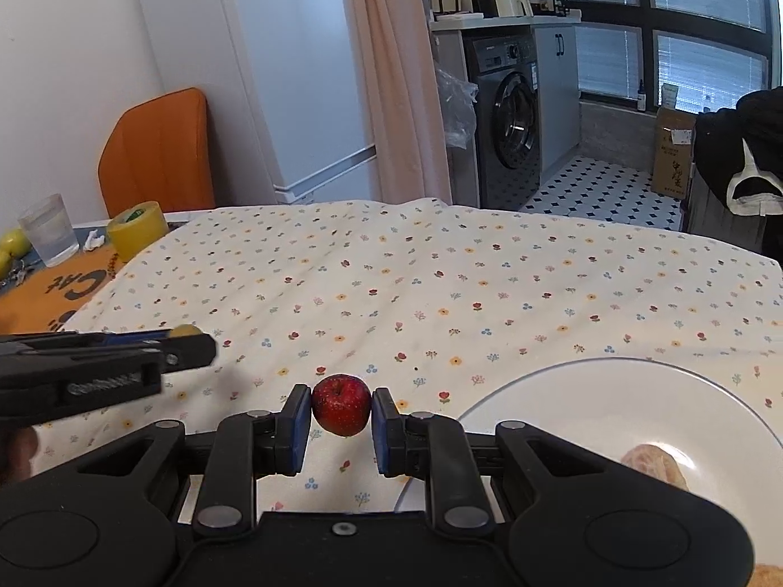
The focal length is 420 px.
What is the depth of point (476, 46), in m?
1.27
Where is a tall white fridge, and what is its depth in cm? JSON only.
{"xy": [248, 15], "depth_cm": 75.3}
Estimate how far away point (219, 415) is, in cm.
26.1
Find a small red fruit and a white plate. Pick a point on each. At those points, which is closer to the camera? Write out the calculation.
Small red fruit: pixel (339, 405), depth ~ 13.0 cm
White plate: pixel (606, 405), depth ~ 17.8 cm
Depths: 13.0 < 17.8
Answer: small red fruit
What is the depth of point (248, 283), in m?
0.38
